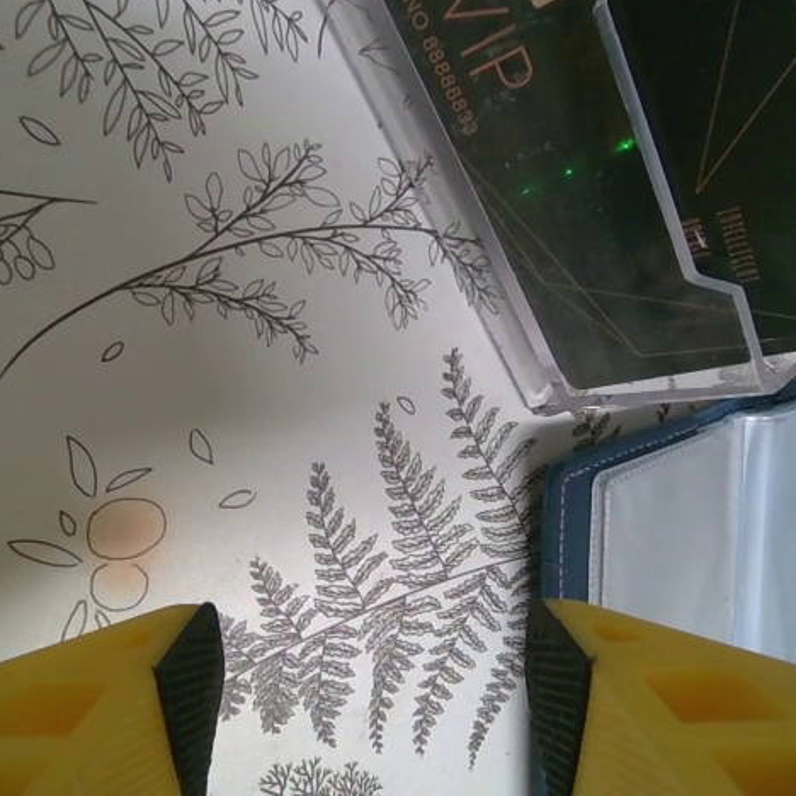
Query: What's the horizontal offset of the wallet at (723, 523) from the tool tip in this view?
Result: Right by 10.1 cm
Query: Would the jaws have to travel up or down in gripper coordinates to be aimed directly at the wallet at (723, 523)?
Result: Down
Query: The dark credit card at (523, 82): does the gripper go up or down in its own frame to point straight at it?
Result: Up
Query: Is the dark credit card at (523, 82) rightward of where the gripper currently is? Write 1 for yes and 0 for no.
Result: 1
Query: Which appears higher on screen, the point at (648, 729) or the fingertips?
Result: The fingertips
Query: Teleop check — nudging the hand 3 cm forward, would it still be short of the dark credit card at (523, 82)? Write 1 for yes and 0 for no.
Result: 1
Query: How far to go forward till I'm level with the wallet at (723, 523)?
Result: 8.2 cm
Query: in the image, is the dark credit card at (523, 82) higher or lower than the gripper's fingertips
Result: Higher
